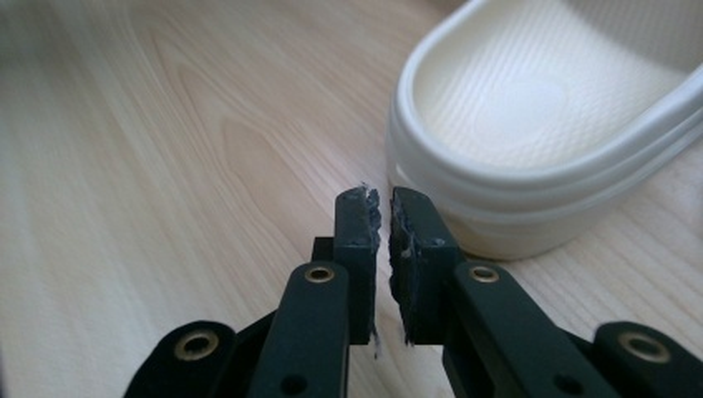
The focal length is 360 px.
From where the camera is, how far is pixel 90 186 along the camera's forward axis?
0.592 feet

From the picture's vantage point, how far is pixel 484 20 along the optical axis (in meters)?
0.15

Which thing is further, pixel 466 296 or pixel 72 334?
pixel 72 334

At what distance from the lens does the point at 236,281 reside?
0.480 ft

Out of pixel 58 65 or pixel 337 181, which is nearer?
pixel 337 181

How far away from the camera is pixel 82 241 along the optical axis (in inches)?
6.49

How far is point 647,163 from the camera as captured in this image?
0.10m

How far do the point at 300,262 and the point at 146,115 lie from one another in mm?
131

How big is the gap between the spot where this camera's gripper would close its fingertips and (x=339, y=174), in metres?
0.06

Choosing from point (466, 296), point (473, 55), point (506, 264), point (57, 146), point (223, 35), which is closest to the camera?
point (466, 296)

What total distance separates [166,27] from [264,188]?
0.516 feet

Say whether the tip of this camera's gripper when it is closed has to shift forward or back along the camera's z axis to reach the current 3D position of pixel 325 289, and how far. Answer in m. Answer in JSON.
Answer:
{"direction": "back", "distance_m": 0.046}

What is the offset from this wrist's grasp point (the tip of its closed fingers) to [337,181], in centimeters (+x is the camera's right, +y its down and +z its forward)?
(-1.5, -1.4, 5.2)

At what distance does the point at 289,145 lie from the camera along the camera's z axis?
0.18m

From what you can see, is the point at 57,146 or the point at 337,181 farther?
the point at 57,146

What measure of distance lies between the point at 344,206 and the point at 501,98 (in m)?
0.10

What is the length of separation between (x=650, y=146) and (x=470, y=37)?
3.23 inches

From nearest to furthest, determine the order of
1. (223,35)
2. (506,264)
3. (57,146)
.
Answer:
(506,264) → (57,146) → (223,35)

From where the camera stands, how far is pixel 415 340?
0.08m

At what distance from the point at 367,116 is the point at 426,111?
51 millimetres

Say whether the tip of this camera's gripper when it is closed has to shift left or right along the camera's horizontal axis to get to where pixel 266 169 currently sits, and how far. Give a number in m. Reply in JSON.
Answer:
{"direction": "left", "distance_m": 0.049}

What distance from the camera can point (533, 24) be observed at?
6.52 inches

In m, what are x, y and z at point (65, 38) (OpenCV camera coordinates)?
(-0.199, -0.111, 0.249)

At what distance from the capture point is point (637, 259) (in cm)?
13.3

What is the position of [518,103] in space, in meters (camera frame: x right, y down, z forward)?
(0.072, -0.041, 0.154)

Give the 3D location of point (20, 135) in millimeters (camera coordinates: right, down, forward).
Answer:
(-190, -37, 206)

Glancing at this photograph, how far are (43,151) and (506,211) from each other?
9.28 inches
